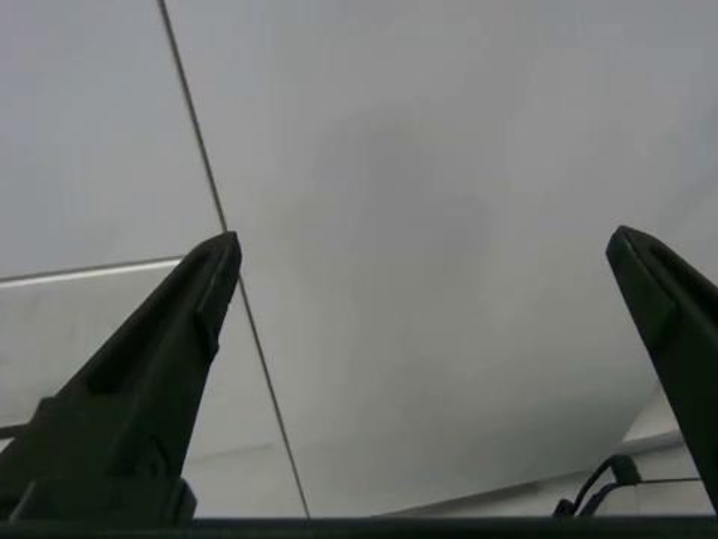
Q: does the surface at (x=102, y=184) exceed 200 mm in distance from the camera
A: Yes.
Q: which one closer to camera, the surface at (x=528, y=375) or the surface at (x=445, y=38)?
A: The surface at (x=445, y=38).
Q: Give an estimate of the distance between the surface at (x=528, y=375) and the surface at (x=554, y=289). (in mm)
A: 108 mm.
Q: The surface at (x=349, y=367) closer than the surface at (x=636, y=162)?
A: No.
Q: Give me the depth of the surface at (x=448, y=270). (in mm)
A: 331 mm.
Q: Between the surface at (x=349, y=367) and the surface at (x=102, y=184), what's the distance, in mm?
A: 211 mm.
Q: Could you tell me how far apart the surface at (x=445, y=38) and the surface at (x=636, y=162) really are, in mm?
A: 157 mm.
Q: Tell me how far into the scene the surface at (x=554, y=289) sits, measured from the camera. (in mm)
A: 363 mm.
